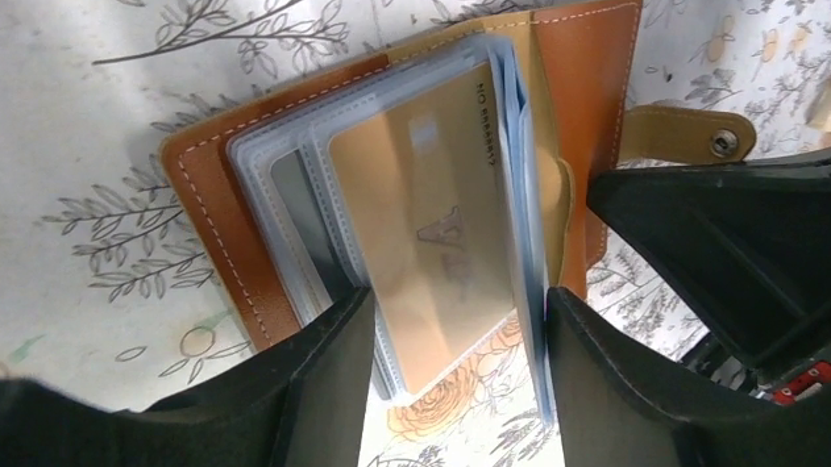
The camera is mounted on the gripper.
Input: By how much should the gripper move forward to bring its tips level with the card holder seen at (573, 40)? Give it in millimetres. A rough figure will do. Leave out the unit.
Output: 69
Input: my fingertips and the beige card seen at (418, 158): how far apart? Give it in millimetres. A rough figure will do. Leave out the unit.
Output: 37
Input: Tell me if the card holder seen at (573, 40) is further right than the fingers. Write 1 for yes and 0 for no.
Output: 1
